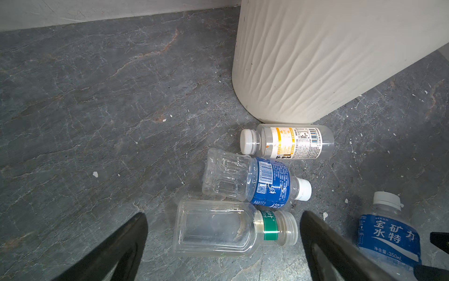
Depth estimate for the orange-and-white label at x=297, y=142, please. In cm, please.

About 24.6 centimeters.

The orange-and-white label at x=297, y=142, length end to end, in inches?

About 3.2 inches.

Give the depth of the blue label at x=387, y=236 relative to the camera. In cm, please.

About 21.1 centimeters.

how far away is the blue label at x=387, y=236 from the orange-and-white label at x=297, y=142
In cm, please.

About 16.1 centimeters.

